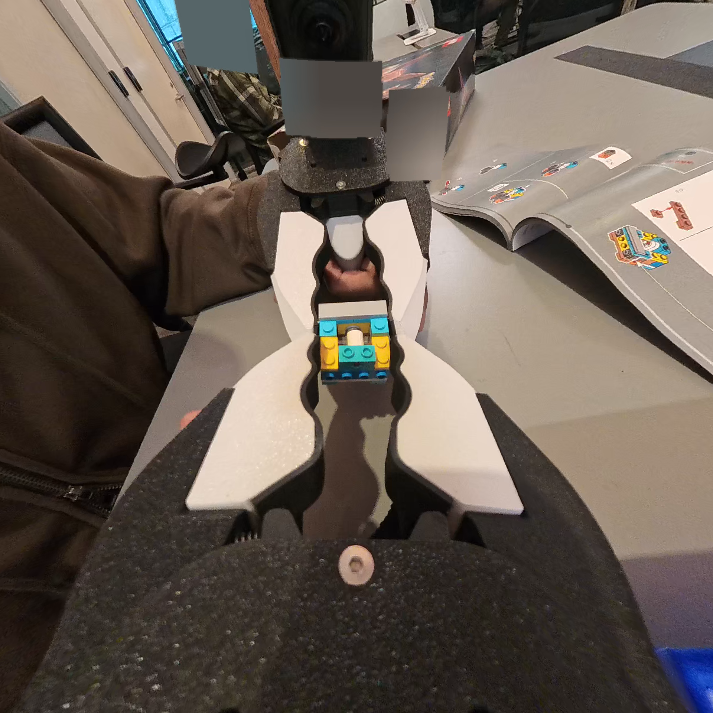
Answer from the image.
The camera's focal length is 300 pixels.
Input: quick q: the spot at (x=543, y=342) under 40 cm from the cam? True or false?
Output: True
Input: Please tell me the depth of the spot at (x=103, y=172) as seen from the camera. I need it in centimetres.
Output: 29.1 cm
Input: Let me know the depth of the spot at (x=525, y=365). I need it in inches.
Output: 7.3 in
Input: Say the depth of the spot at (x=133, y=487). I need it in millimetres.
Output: 65 mm
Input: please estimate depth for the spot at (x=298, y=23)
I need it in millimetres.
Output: 126 mm
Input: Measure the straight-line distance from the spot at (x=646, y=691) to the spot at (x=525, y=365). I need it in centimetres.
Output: 16.4 cm
